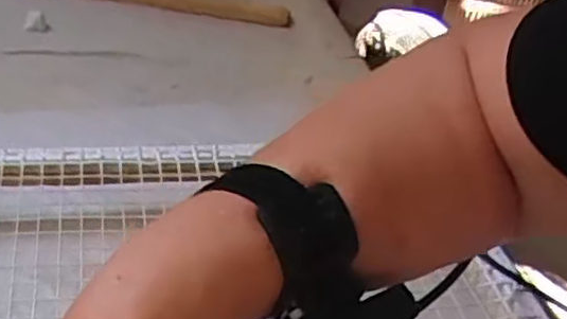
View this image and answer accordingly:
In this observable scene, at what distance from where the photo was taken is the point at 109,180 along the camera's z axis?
0.569 meters

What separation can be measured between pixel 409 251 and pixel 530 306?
0.215 metres

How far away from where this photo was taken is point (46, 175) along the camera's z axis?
1.826 feet

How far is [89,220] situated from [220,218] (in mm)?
271

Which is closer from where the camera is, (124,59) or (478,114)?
(478,114)

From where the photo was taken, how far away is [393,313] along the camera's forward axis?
311mm

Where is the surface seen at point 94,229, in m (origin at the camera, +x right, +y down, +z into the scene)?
(-0.147, 0.054, 0.517)

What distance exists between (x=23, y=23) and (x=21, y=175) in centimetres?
42.1

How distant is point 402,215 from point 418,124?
0.041 m

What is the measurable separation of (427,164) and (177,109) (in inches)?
19.80

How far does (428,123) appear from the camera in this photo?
31.3 centimetres

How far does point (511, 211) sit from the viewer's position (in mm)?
343

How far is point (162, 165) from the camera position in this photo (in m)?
0.582

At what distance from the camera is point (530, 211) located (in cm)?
34.4

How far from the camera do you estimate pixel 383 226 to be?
31.1 cm

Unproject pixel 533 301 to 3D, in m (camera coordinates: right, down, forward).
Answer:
(0.173, 0.101, 0.502)

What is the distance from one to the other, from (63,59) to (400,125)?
64.8cm

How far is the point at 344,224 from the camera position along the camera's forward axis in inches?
11.35

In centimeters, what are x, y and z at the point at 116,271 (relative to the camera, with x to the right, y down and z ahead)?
(-6.5, 4.4, 25.8)
